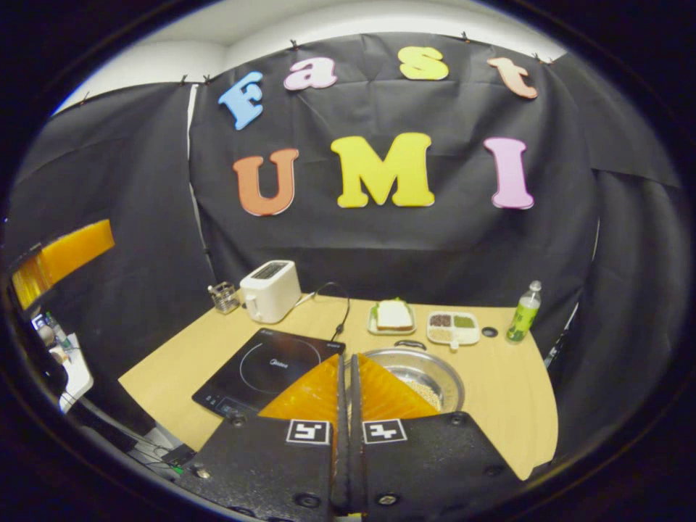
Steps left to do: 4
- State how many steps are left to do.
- 4 steps
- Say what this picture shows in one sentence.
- A gripper with orange fingers faces a wooden table set with kitchen items, in front of a black curtain with colourful letters on it.
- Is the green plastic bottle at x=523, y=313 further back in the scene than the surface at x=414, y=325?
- no
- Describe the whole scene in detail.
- A light wooden table stands in front of black curtains decorated with large colourful letters spelling "Fast UMI". On the table are a white toaster, a black cooktop, a metal bowl or pan, a plate with a sandwich, a divided dish and a green bottle. A black gripper with orange fingers reaches in from the bottom of the view.
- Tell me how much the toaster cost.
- I can't tell the toaster's price from a photo.
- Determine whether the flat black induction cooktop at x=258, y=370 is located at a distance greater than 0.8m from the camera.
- no
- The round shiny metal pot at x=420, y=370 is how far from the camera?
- Somewhere near 0.476m.
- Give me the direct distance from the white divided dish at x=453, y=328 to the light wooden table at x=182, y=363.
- Close to 0.831m.
